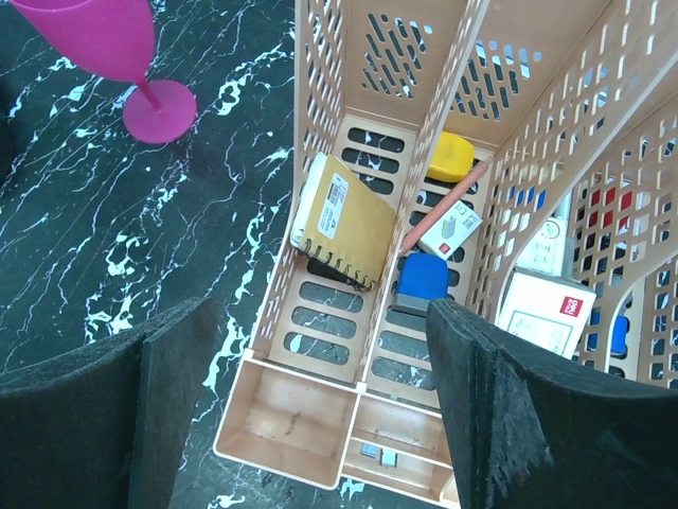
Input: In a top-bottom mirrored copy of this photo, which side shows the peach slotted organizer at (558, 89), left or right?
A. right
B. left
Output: A
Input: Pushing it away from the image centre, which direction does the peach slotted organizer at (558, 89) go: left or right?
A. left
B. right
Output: B
